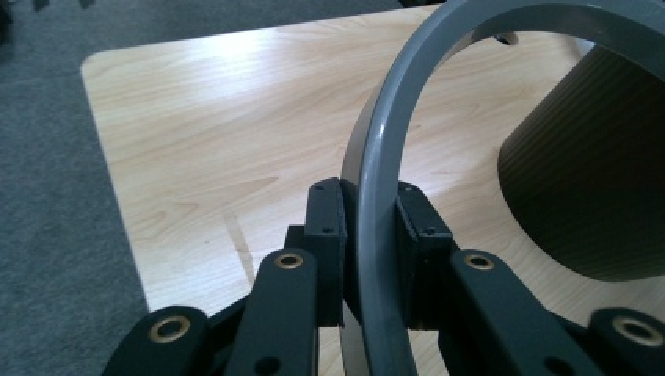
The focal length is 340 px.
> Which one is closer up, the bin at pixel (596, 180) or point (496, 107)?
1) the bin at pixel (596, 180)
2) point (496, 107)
1)
